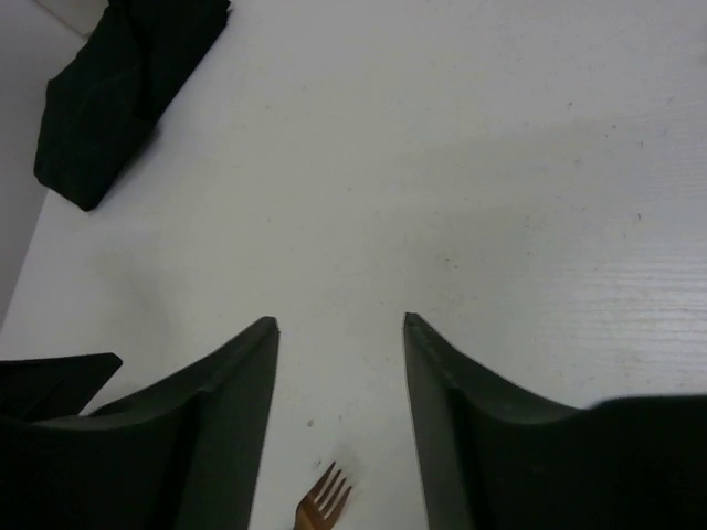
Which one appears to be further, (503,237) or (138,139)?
(138,139)

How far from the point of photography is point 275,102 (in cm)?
41.4

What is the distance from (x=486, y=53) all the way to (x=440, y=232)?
0.448 ft

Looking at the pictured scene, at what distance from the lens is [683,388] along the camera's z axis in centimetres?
20.6

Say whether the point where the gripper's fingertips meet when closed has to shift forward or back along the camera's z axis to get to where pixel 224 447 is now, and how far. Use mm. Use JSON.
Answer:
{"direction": "back", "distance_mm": 60}

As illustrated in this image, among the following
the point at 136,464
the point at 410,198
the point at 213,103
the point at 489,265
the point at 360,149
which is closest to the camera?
the point at 136,464

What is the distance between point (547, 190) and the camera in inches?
10.32

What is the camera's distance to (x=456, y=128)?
306 millimetres

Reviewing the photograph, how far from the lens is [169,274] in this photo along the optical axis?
42.5 cm

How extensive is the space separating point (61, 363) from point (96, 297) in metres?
0.212

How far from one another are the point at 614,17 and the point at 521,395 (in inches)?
11.64

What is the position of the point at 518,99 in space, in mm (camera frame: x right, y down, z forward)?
(108, -112, 288)

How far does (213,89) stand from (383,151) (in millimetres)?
250

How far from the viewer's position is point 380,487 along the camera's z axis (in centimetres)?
26.5

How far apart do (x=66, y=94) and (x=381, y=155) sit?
49.9 cm

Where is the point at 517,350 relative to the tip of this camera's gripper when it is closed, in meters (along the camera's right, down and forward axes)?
(0.097, 0.027, 0.098)

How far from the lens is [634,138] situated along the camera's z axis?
0.247m

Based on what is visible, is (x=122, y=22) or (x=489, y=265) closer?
(x=489, y=265)

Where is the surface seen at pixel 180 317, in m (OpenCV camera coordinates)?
(-0.161, 0.045, 0.399)

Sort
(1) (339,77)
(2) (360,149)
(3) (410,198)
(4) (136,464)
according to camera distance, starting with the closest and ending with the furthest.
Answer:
(4) (136,464)
(3) (410,198)
(2) (360,149)
(1) (339,77)

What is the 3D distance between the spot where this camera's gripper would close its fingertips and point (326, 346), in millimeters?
167

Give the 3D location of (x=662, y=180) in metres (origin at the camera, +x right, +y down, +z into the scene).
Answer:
(0.167, -0.048, 0.235)

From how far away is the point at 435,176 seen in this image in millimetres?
304

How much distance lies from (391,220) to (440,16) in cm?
17.2

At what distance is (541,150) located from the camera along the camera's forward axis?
0.888ft

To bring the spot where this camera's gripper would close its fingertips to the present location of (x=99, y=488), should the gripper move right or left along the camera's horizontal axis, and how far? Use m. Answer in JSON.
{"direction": "left", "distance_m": 0.026}
